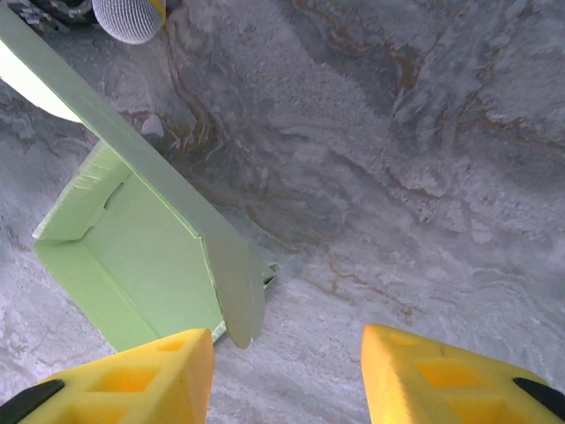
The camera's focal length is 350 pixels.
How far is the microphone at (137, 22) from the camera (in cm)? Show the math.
Physical span: about 4.7 cm
Edges: (98, 22), (164, 22)
Apparent span = 164 - 98 = 66 px
Depth = focal length * physical span / apparent span = 350 * 4.7 / 66 = 24.9 cm
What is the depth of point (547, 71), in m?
0.216
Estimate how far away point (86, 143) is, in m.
0.298
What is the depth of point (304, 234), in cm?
25.0
